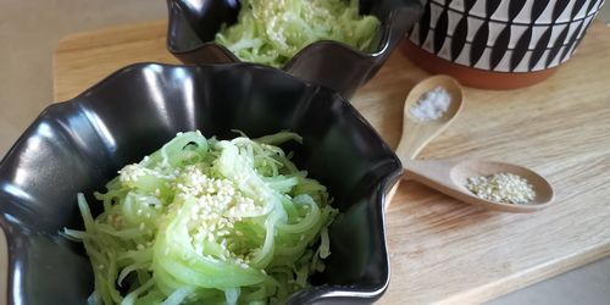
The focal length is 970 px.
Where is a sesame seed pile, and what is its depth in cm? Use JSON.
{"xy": [502, 188], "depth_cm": 44.9}
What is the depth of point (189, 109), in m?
0.424
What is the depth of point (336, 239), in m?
0.387
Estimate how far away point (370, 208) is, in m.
0.371
